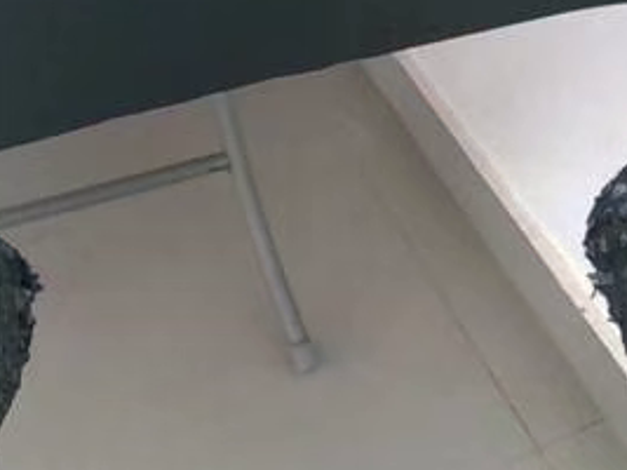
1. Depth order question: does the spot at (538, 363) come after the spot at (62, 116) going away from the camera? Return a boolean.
true
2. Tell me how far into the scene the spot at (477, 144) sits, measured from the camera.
About 102 cm.
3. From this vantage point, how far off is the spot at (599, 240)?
About 10 cm.
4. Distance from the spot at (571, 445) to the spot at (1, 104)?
My estimate is 73 cm.
